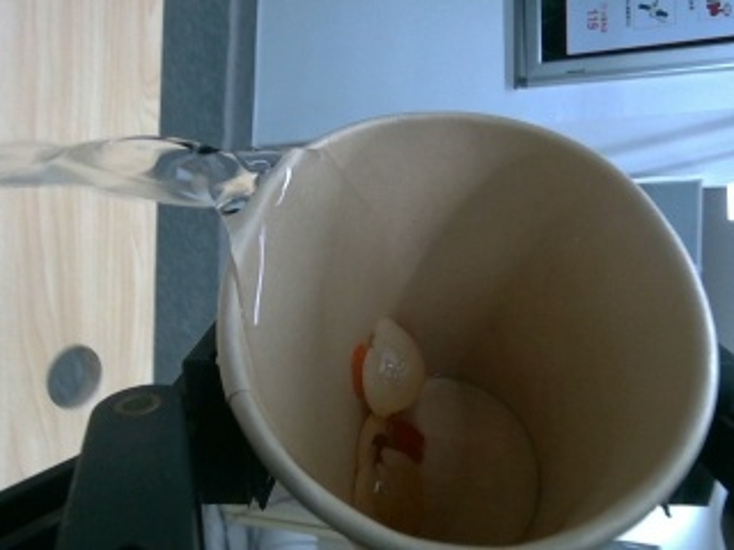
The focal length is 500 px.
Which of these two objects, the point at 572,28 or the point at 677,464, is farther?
the point at 572,28

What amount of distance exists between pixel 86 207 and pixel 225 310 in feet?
1.334

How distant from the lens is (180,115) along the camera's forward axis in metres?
1.400

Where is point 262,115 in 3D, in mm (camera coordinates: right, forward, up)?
(-334, 1627, 514)

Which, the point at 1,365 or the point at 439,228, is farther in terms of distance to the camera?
the point at 1,365

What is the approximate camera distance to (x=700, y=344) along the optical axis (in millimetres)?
70

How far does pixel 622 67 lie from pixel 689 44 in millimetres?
170

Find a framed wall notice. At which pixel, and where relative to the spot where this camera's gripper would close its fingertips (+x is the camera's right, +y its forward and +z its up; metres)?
(682,33), offset (0.823, 1.154, 0.650)

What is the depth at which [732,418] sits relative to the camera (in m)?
0.068

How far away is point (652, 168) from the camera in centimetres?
179.1

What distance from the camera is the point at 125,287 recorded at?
45.6 cm

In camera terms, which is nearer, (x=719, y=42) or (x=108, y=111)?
(x=108, y=111)

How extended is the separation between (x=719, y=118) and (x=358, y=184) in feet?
5.248

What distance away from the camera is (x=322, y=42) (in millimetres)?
1569

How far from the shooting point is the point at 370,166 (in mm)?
99

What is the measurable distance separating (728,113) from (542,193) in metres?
1.550

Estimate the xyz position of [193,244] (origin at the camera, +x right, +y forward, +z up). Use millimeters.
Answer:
(-494, 1460, 89)

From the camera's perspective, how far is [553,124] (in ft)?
4.514
